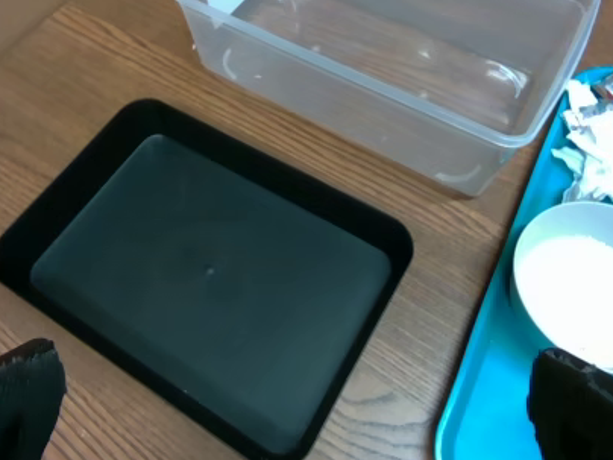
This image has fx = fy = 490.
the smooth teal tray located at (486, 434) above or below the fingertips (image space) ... Below.
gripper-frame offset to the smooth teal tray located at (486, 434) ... Right by 12.6 cm, down by 21.6 cm, forward by 15.1 cm.
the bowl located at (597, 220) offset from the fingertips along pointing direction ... 24.4 cm.
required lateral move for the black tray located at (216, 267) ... Left.
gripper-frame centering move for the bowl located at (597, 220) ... Right by 22.0 cm, down by 10.5 cm.
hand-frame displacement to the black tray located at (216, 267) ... Left by 6.5 cm, down by 15.3 cm, forward by 25.3 cm.
